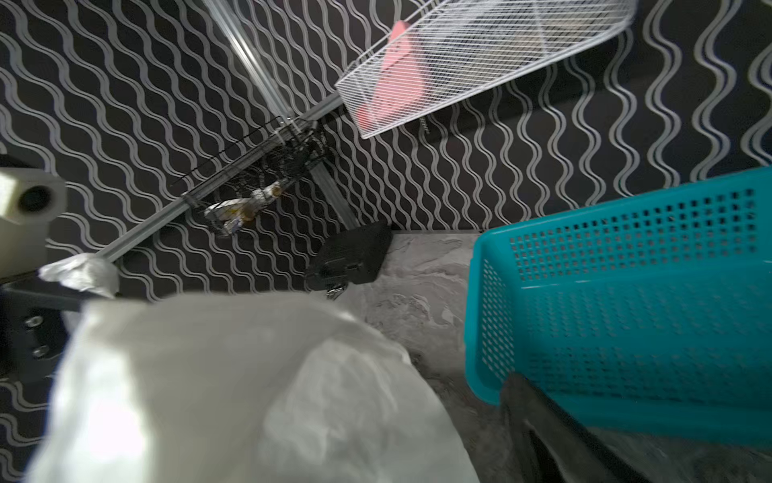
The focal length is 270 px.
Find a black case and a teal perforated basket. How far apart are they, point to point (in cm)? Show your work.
Black case: at (350, 257), depth ≈ 73.6 cm
Teal perforated basket: at (620, 299), depth ≈ 37.3 cm
Offset across the image ≈ 41.0 cm
Depth offset = 73.6 - 37.3 = 36.3 cm
Total distance = sqrt(offset across the image^2 + depth offset^2) = sqrt(41.0^2 + 36.3^2) = 54.8 cm
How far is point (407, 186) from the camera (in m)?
0.733
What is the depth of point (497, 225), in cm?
63.6
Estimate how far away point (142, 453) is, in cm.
6.3
